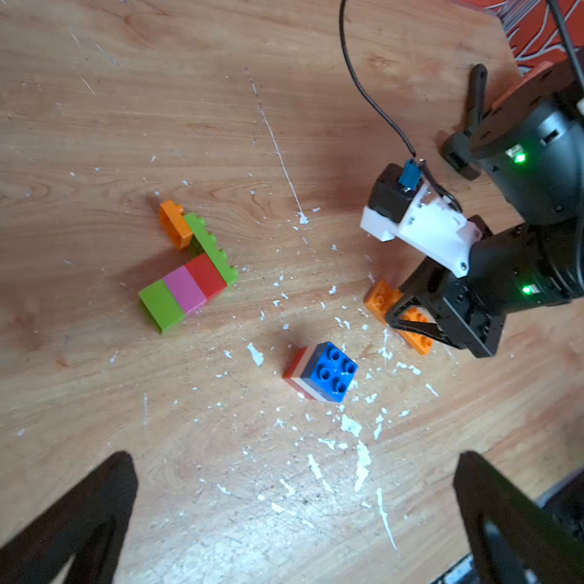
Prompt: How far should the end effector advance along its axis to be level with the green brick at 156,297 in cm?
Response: 14.6 centimetres

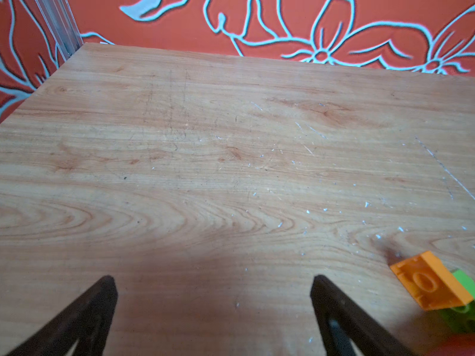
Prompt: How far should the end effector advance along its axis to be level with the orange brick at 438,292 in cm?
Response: 2.6 centimetres

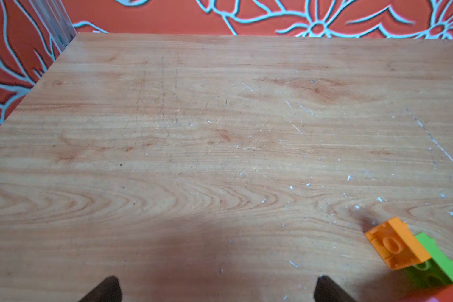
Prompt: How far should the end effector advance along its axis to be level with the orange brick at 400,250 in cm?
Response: 5.1 centimetres

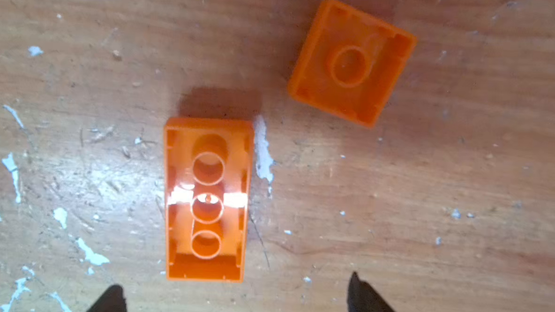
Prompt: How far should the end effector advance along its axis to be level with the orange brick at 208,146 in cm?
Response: 3.7 centimetres

